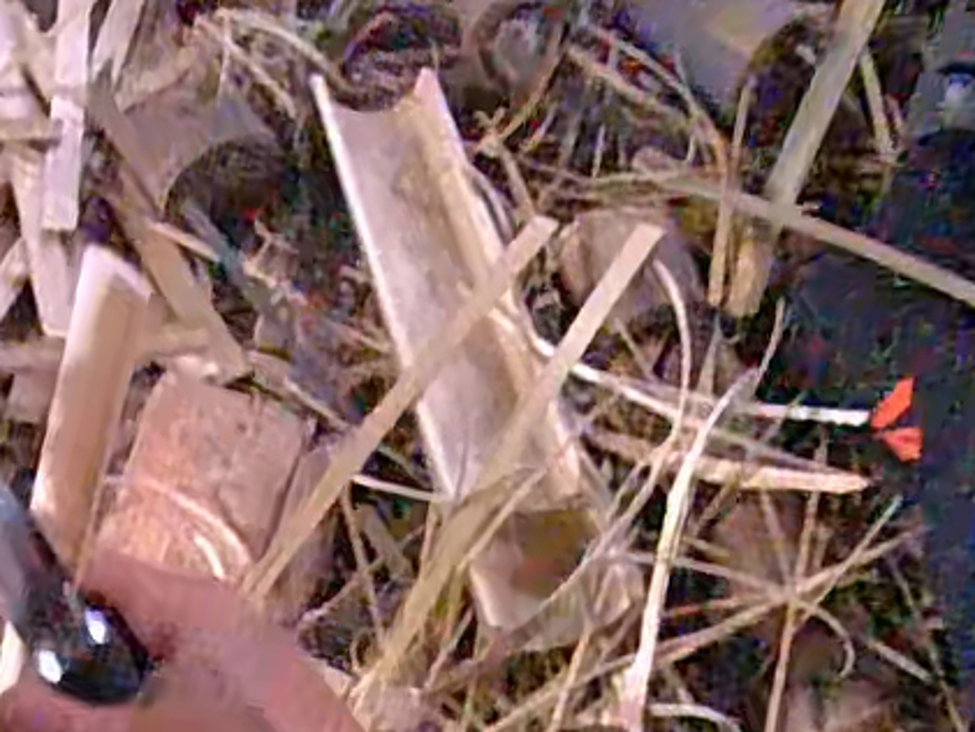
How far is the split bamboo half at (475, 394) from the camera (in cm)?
70.3
